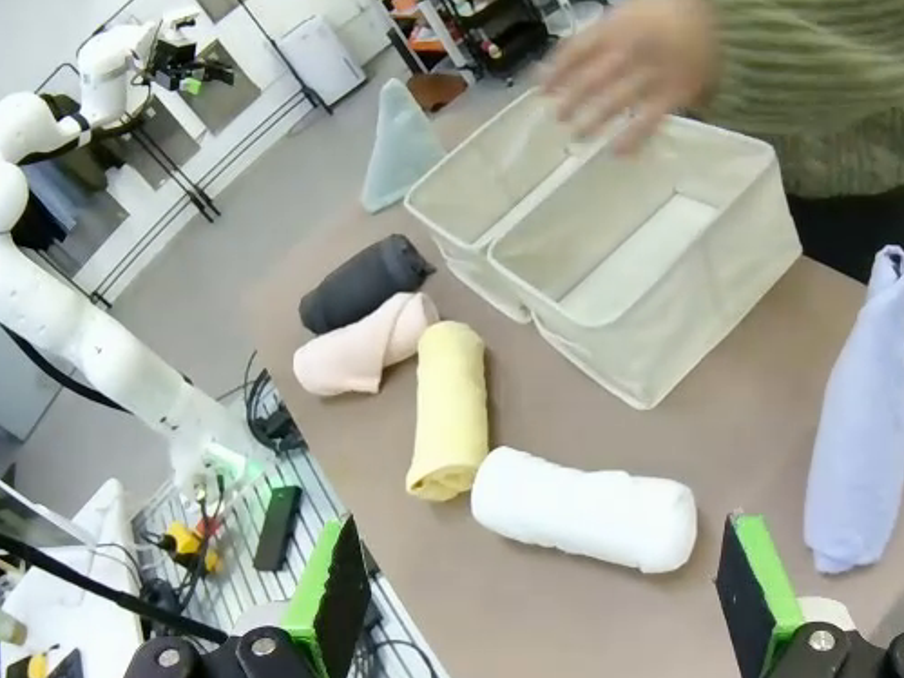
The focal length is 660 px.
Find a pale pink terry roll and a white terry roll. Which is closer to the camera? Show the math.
Pale pink terry roll: at (343, 361), depth: about 86.3 cm
White terry roll: at (633, 521), depth: about 54.5 cm
Comparison: 54.5 < 86.3
Closer to the camera: white terry roll
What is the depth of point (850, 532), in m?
0.485
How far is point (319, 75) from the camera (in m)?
3.997
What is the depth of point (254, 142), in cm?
415.1
